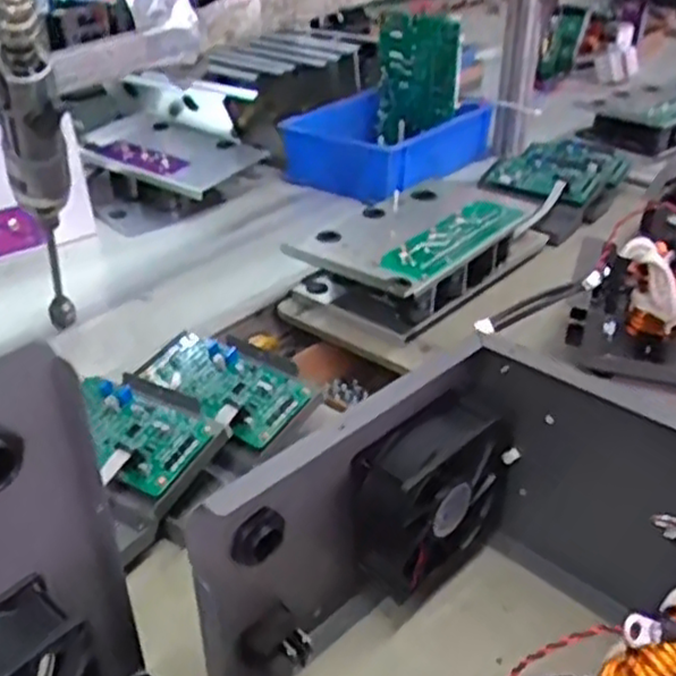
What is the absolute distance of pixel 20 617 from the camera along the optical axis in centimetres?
32.3

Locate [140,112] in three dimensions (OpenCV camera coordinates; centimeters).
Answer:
(-29.2, -33.3, 109.8)

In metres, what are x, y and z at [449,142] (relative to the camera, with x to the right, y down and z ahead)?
(0.170, -0.297, 1.134)

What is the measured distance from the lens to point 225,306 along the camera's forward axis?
0.763 m

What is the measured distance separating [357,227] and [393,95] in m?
0.428

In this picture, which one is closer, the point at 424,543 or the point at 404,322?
the point at 424,543

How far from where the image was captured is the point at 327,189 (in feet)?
3.411

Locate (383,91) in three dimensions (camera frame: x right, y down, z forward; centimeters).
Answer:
(7.1, -38.3, 115.9)

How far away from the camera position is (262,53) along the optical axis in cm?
113.5

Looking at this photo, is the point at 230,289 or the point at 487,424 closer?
the point at 487,424

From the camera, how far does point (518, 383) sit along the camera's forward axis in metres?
0.439

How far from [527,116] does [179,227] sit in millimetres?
561

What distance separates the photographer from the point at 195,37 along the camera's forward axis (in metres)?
0.581

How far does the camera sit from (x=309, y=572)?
441mm

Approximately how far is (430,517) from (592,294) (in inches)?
13.41

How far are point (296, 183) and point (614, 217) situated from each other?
1.491ft

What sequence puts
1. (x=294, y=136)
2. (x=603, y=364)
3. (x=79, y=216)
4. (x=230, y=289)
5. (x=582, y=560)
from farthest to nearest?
(x=294, y=136) > (x=79, y=216) > (x=230, y=289) > (x=603, y=364) > (x=582, y=560)

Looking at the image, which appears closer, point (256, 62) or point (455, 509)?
point (455, 509)

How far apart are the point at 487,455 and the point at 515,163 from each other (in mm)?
663

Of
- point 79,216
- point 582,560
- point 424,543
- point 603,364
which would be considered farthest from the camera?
point 79,216

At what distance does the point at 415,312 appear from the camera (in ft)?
2.392

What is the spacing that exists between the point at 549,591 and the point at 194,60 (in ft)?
1.547

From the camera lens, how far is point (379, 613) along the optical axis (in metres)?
0.455
